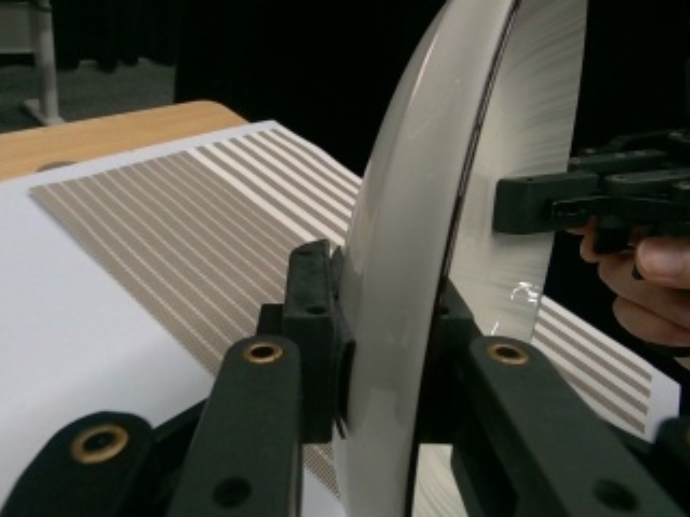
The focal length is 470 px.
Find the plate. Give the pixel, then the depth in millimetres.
<415, 268>, 73 millimetres

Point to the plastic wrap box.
I can't find the plastic wrap box in this picture.

